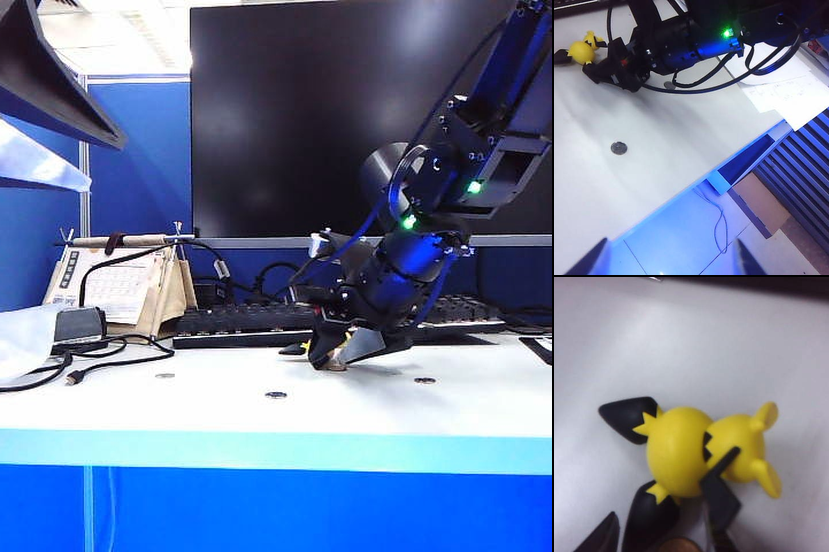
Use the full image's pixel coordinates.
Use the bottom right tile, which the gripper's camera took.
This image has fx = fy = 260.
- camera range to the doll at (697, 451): 0.09 m.
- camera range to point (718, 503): 0.07 m.
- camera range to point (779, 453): 0.11 m.
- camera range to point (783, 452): 0.11 m.
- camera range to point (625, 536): 0.10 m.
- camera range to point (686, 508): 0.11 m.
